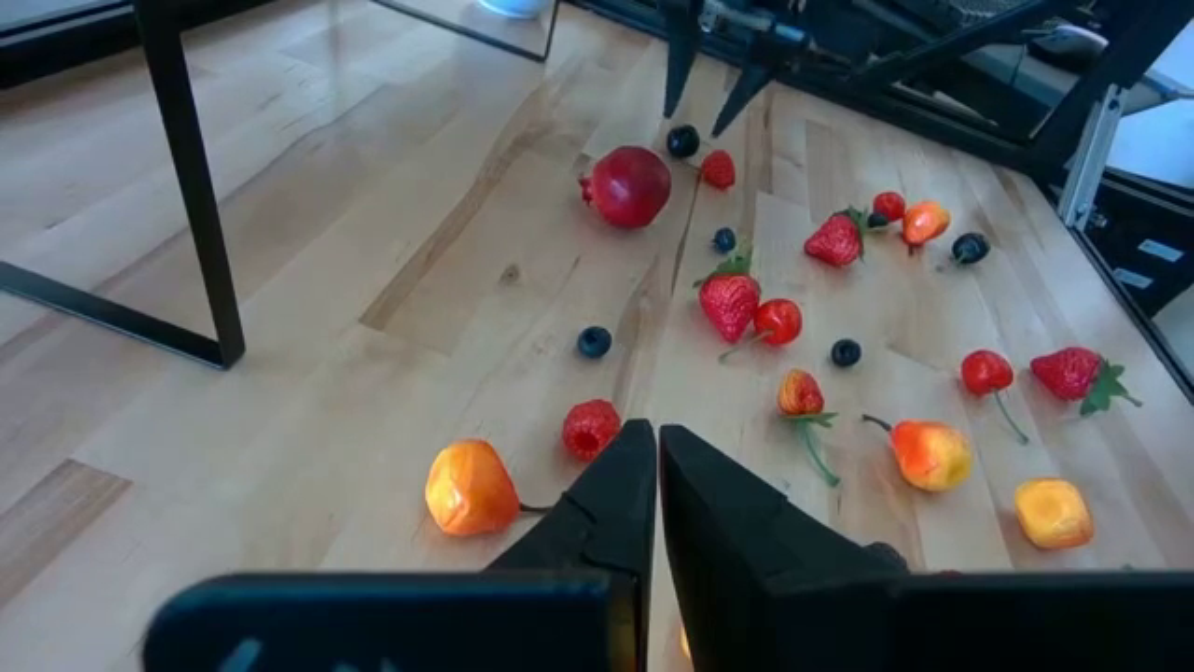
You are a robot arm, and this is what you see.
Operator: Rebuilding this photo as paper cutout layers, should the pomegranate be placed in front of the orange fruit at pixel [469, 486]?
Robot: no
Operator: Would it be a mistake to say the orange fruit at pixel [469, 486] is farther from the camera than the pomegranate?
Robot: yes
